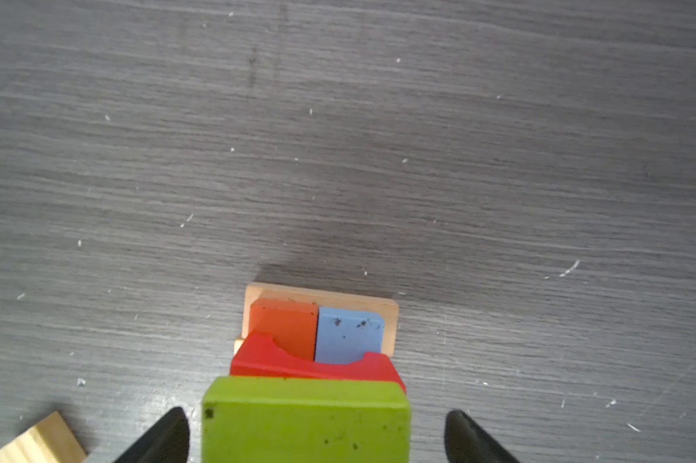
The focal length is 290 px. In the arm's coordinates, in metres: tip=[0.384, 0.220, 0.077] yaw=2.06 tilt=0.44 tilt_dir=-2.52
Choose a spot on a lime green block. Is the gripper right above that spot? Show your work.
Lime green block: pixel (301, 441)
Where the gripper would land: (316, 423)
Error right in the picture: about -0.004 m
Error up in the picture: about 0.003 m
Picture right, in the arm's axes = (cos(yaw), sin(yaw)) = (cos(2.06), sin(2.06)) = (-0.470, 0.883)
Picture up, in the arm's axes = (-sin(yaw), cos(yaw)) = (-0.883, -0.470)
Move = error right * picture right + error up * picture up = -0.004 * (-0.470, 0.883) + 0.003 * (-0.883, -0.470) = (-0.001, -0.005) m
Target = tip + move = (0.384, 0.220) + (-0.001, -0.005) = (0.383, 0.215) m
Distance to move = sqrt((-0.001)^2 + (-0.005)^2) = 0.005 m
Lined up (within 0.02 m)? 0.005 < 0.02, so yes
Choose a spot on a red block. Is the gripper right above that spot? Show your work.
Red block: pixel (260, 359)
Where the gripper would land: (316, 423)
Error right in the picture: about -0.021 m
Error up in the picture: about 0.016 m
Picture right, in the arm's axes = (cos(yaw), sin(yaw)) = (cos(2.06), sin(2.06)) = (-0.470, 0.883)
Picture up, in the arm's axes = (-sin(yaw), cos(yaw)) = (-0.883, -0.470)
Move = error right * picture right + error up * picture up = -0.021 * (-0.470, 0.883) + 0.016 * (-0.883, -0.470) = (-0.004, -0.026) m
Target = tip + move = (0.384, 0.220) + (-0.004, -0.026) = (0.380, 0.194) m
Distance to move = sqrt((-0.004)^2 + (-0.026)^2) = 0.026 m
Lined up (within 0.02 m)? 0.026 >= 0.02, so no
